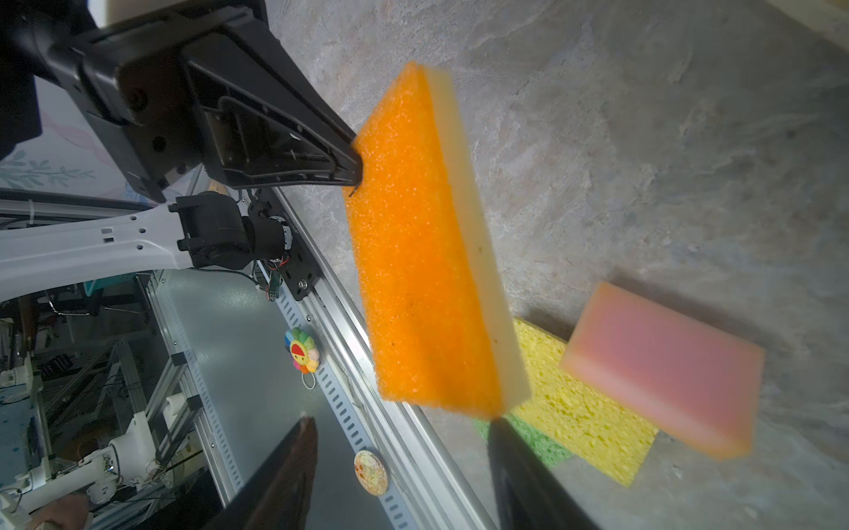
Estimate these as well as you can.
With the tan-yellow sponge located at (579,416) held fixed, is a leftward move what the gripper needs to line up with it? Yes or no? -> No.
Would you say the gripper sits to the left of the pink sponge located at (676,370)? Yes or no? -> Yes.
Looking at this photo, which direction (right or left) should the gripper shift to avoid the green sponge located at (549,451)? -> left
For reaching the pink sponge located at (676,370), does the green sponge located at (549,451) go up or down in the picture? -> up
